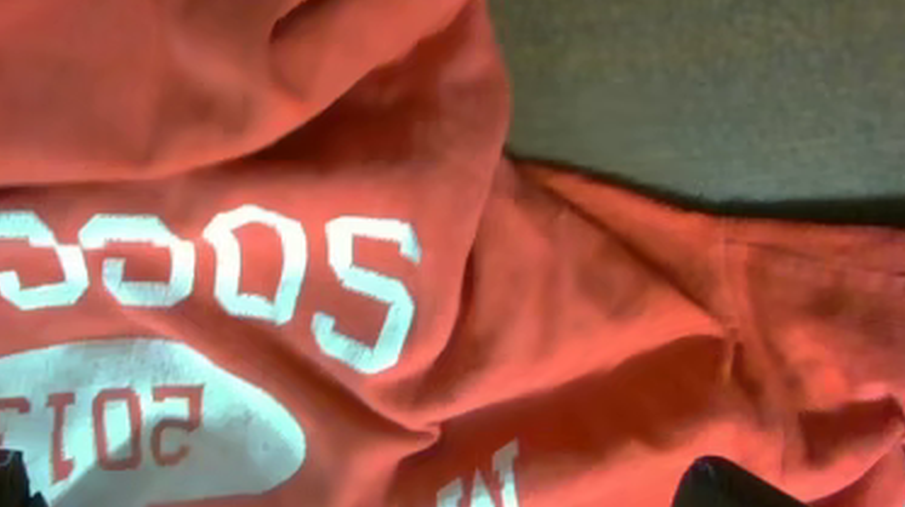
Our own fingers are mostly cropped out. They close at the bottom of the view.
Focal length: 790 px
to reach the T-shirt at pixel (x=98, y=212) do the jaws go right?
no
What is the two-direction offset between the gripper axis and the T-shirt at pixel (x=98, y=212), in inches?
left 2.9 in; down 1.0 in
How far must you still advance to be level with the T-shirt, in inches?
around 5.2 in
